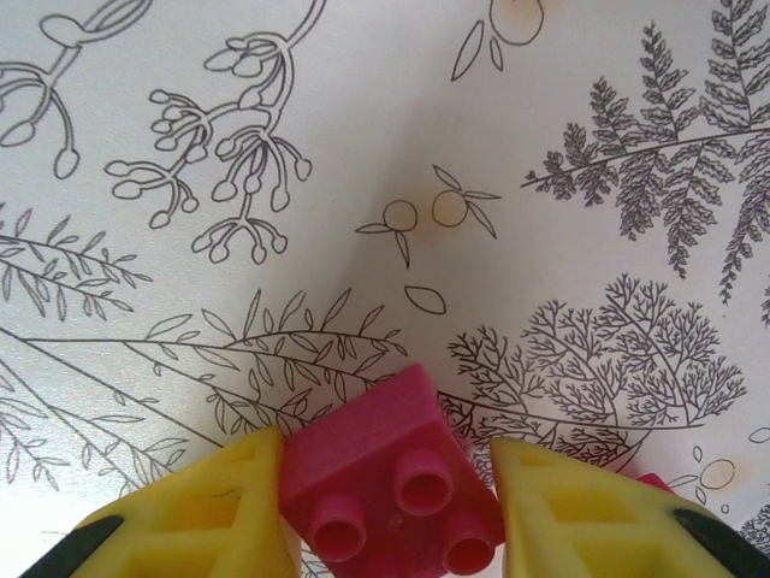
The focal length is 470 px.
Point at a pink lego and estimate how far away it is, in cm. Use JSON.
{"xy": [383, 494], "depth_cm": 8.1}
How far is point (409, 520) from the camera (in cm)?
8.3
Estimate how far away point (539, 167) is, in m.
0.085
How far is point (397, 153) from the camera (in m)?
0.081
